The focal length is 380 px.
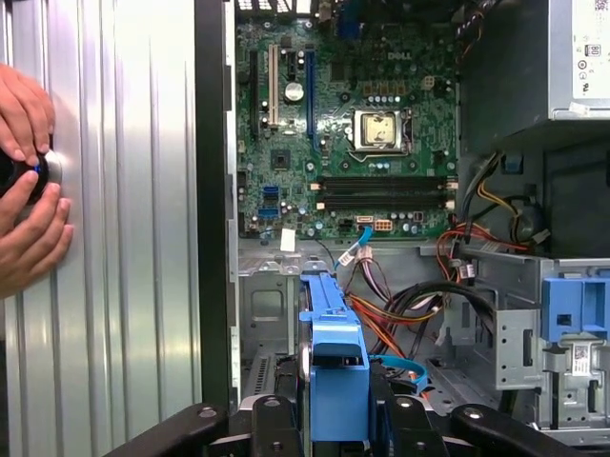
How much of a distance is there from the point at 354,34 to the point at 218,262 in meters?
0.296

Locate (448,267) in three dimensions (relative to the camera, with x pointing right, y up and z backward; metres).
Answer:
(0.158, -0.037, -0.413)

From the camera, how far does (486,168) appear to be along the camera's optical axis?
15.88 inches

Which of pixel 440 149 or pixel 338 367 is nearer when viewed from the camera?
pixel 338 367

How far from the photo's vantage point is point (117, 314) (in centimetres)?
43.1

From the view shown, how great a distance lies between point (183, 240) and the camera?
16.92 inches

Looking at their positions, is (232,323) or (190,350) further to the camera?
(190,350)

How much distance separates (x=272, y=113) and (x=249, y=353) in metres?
0.266

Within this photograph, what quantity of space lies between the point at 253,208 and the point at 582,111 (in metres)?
0.302

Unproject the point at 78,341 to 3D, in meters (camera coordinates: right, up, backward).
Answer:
(-0.261, -0.125, -0.431)

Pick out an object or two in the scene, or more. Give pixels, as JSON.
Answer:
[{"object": "wires", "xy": [382, 323]}]

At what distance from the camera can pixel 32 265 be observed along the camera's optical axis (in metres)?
0.398

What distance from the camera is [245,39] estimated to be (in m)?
0.405

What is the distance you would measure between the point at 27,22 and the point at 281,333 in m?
0.449

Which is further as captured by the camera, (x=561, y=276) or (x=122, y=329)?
(x=122, y=329)

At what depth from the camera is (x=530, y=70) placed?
11.71 inches

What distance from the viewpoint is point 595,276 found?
0.914ft

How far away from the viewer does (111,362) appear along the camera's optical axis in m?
0.433
